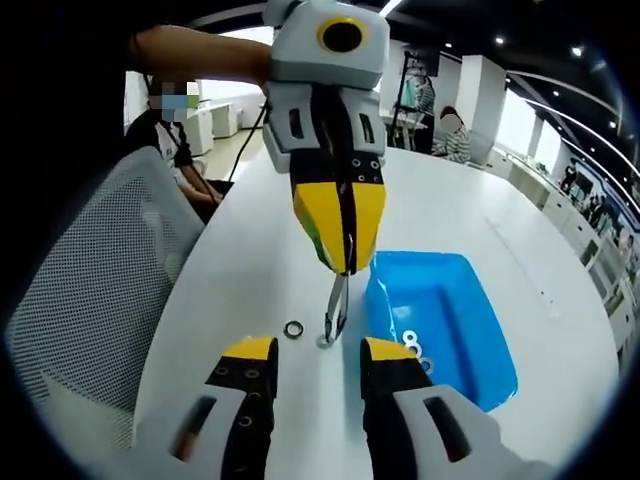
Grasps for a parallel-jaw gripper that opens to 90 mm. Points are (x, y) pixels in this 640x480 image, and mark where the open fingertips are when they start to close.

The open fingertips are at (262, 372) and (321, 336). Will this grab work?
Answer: No

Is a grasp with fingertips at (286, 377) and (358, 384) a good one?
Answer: No

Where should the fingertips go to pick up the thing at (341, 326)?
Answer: [[307, 303], [366, 308]]

